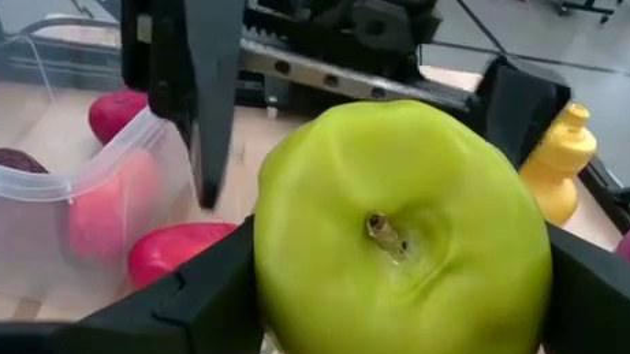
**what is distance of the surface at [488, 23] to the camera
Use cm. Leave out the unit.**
339.7

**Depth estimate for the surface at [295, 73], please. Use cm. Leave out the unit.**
18.1

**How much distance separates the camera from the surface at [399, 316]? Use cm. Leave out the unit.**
7.8

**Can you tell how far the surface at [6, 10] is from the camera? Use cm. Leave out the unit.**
43.9

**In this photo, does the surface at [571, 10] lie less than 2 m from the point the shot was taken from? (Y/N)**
N

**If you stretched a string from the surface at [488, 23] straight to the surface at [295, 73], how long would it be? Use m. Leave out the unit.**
3.698

